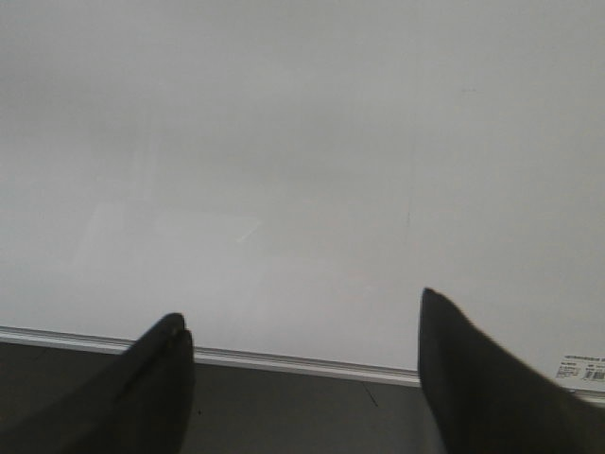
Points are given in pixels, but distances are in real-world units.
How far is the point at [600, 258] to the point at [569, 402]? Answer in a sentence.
The point at [600, 258] and the point at [569, 402] are 32.6 centimetres apart.
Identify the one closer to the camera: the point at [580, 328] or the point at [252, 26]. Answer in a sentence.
Depth-wise, of the point at [580, 328] and the point at [252, 26], the nearer is the point at [252, 26].
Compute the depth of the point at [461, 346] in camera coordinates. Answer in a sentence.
Along the camera's viewing axis, the point at [461, 346] is 9.1 centimetres out.
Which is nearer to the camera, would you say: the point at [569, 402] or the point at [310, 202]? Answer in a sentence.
For the point at [569, 402] versus the point at [310, 202], closer to the camera is the point at [569, 402].
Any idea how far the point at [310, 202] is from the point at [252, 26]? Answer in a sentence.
The point at [252, 26] lies at a distance from the point at [310, 202] of about 12.3 centimetres.
